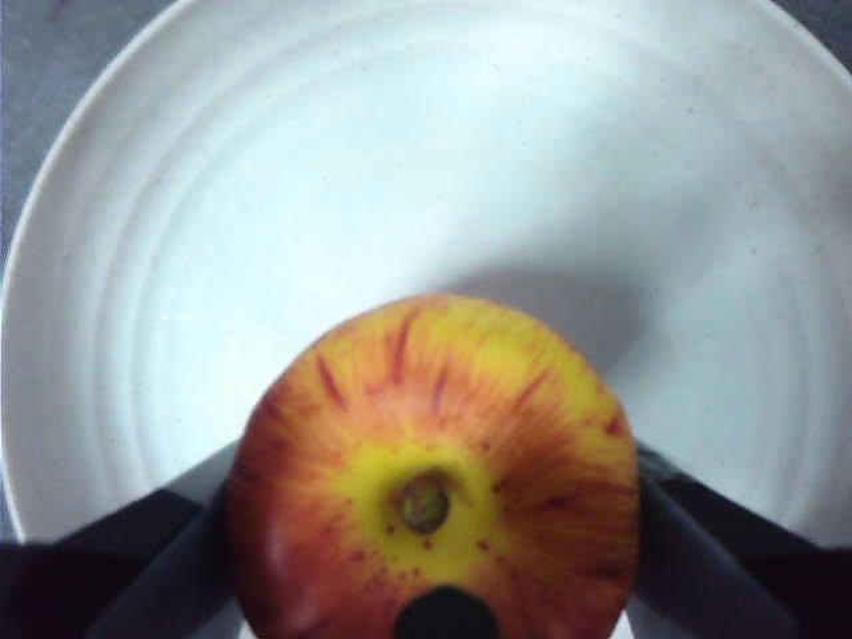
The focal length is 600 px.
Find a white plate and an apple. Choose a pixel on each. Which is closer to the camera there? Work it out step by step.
White plate: pixel (622, 169), depth ≈ 13.7 cm
Apple: pixel (442, 445), depth ≈ 8.3 cm
Comparison: 8.3 < 13.7
Answer: apple
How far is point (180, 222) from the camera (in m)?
0.140
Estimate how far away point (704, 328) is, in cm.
13.8
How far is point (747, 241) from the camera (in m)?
0.135
